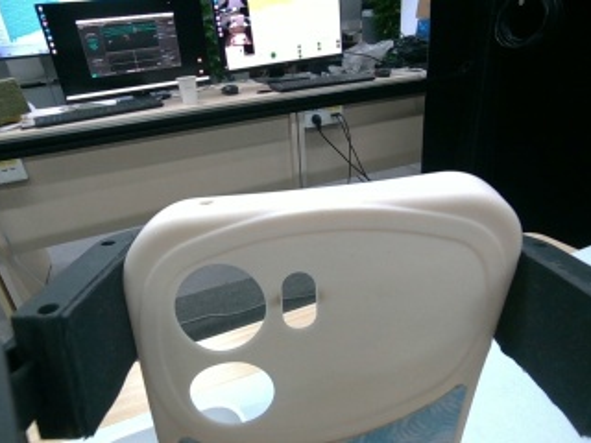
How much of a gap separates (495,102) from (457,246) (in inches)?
55.71

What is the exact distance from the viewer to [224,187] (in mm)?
1670

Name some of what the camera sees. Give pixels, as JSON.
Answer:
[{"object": "phone case", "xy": [318, 314]}]

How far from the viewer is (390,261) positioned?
3.18 inches

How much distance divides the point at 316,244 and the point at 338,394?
3.8cm

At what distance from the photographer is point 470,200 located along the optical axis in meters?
0.080

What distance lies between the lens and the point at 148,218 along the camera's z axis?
160.6 cm

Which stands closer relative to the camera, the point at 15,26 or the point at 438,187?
the point at 438,187

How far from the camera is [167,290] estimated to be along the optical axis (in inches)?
3.07

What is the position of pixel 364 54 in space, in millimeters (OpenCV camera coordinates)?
(324, -786, 1890)

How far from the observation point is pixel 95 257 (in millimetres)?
80

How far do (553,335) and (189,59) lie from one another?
6.191 ft

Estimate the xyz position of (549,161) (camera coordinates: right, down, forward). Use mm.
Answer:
(754, -178, 1205)

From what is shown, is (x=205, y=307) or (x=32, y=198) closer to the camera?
(x=32, y=198)

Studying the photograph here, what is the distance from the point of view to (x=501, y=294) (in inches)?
3.45

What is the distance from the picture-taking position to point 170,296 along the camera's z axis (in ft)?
0.258

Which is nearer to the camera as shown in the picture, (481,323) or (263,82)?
(481,323)

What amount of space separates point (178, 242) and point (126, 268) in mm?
13
